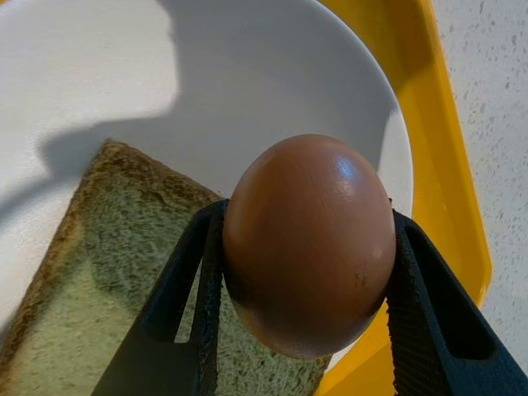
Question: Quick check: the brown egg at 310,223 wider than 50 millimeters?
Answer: No.

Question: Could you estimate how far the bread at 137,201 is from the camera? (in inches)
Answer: 5.7

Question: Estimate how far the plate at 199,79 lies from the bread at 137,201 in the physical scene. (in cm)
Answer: 4.6

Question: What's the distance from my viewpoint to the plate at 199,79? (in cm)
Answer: 14.2

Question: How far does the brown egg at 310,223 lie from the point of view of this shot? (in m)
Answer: 0.090

